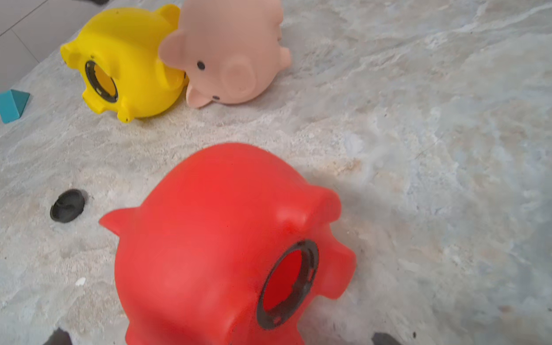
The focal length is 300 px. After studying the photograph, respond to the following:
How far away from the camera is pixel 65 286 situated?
224mm

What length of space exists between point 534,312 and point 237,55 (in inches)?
9.54

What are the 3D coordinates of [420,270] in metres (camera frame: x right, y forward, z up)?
(0.085, 0.202, -0.056)

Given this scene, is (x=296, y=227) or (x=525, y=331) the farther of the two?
(x=525, y=331)

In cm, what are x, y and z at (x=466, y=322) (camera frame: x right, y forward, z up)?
(10.0, 18.4, -7.6)

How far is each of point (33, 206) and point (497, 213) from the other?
1.332 feet

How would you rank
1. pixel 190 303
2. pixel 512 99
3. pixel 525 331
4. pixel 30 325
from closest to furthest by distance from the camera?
1. pixel 190 303
2. pixel 525 331
3. pixel 30 325
4. pixel 512 99

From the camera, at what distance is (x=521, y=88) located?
0.884ft

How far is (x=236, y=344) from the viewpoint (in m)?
0.114

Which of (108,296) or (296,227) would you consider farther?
(108,296)

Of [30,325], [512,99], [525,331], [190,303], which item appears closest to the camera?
[190,303]

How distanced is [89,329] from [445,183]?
10.88 inches

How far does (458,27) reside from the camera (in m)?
0.323

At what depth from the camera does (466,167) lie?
23.8cm

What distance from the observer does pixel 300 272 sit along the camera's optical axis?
15.7 cm

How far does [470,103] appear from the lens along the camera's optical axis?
26.9 cm

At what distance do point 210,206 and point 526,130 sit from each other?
9.30 inches

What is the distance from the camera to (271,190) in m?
0.137

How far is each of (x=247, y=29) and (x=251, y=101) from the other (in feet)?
0.252

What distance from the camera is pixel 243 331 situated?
0.116 meters

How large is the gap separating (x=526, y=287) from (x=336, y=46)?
0.250 m

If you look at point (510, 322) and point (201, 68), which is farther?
point (201, 68)

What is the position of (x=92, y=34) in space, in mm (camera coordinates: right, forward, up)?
(-175, 256, 123)
